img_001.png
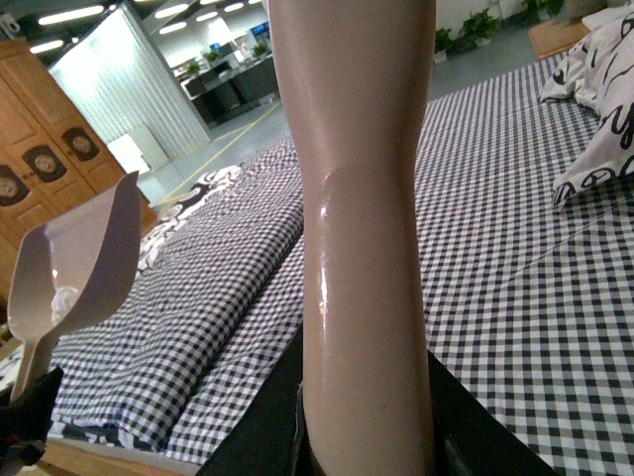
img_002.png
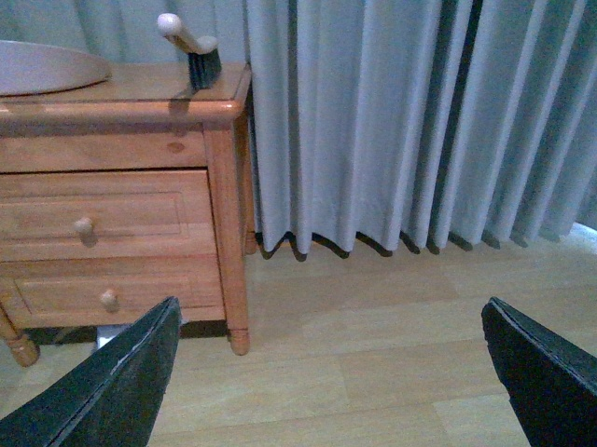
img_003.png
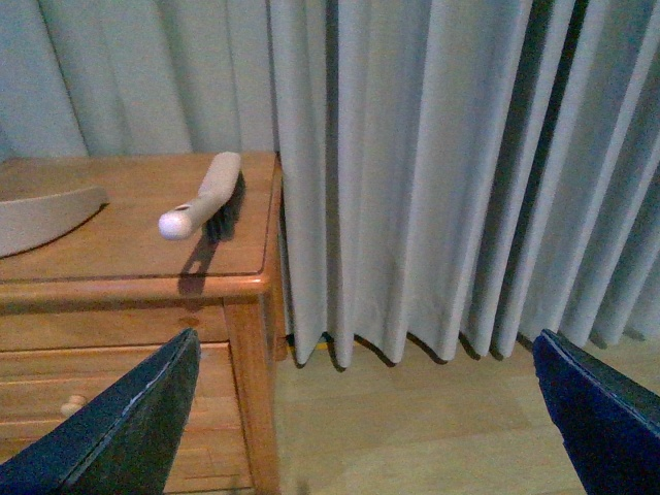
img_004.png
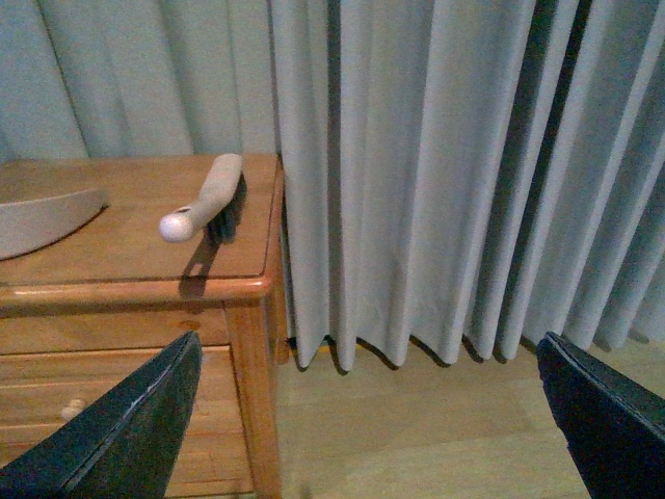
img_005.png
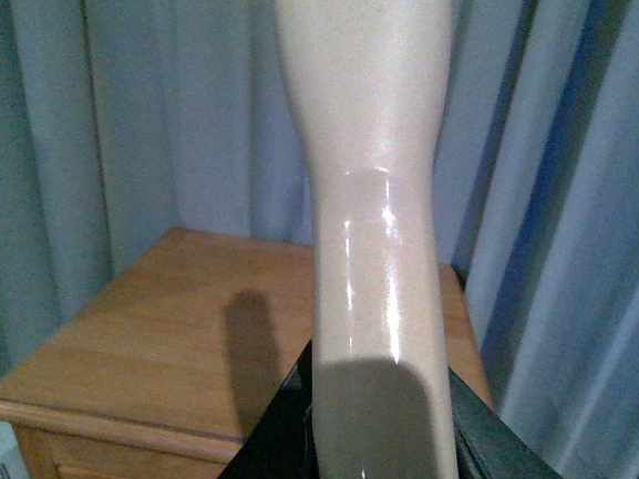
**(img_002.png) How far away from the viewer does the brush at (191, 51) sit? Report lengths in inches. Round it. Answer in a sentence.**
The camera sees the brush at (191, 51) at a depth of 21 inches.

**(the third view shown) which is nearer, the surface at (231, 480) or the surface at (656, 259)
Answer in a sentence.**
The nearer to the camera, of the surface at (231, 480) and the surface at (656, 259), is the surface at (231, 480).

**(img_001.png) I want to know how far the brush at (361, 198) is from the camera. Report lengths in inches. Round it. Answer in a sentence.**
The camera depth at the brush at (361, 198) is 3 inches.

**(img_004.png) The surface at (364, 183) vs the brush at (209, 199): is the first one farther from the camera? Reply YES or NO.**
YES

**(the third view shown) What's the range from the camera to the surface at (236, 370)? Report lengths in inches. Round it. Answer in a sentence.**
From the lens, the surface at (236, 370) is about 19 inches away.

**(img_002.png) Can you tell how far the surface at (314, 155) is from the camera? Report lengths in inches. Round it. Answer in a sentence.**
The range from the camera to the surface at (314, 155) is 34 inches.

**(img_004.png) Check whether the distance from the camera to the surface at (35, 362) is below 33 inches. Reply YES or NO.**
YES

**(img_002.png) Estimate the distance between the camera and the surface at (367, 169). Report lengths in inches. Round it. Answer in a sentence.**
From the lens, the surface at (367, 169) is about 36 inches away.

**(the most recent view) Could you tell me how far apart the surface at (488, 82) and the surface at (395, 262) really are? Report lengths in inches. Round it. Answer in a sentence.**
From the surface at (488, 82) to the surface at (395, 262) it is 23 inches.

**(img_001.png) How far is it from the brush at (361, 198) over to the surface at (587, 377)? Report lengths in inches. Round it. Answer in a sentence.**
The vector from the brush at (361, 198) to the surface at (587, 377) has a length of 21 inches.

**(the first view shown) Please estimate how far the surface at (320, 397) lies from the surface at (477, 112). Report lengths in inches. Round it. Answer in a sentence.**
The surface at (320, 397) and the surface at (477, 112) sit about 56 inches from each other.

